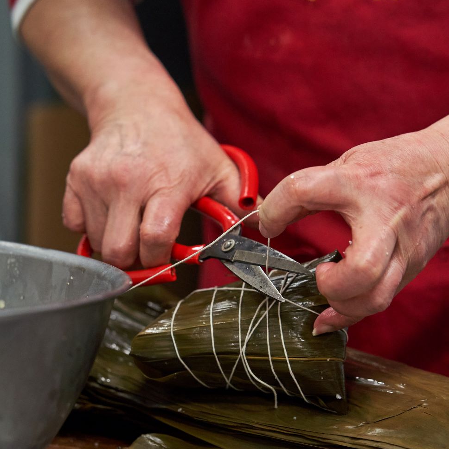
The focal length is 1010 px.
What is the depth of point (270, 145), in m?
0.882
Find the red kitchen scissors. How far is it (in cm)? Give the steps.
Position in the image: (228, 245)
Edge pixels: (79, 254), (306, 267)
Size in pixels = sqrt((306 - 79)^2 + (267 - 254)^2) = 227 px
True size: about 15.5 cm
Distance from the camera = focal length * true size / size in pixels = 1010 * 15.5 / 227 = 69.0 cm
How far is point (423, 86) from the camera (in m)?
0.813
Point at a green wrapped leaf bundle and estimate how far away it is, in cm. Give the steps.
Position in the image: (248, 343)
Edge pixels: (135, 338), (344, 347)
Size in pixels = sqrt((344 - 135)^2 + (347 - 338)^2) = 209 px
True size: about 14.0 cm
Distance from the camera = focal length * true size / size in pixels = 1010 * 14.0 / 209 = 67.7 cm
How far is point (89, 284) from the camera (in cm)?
61.8
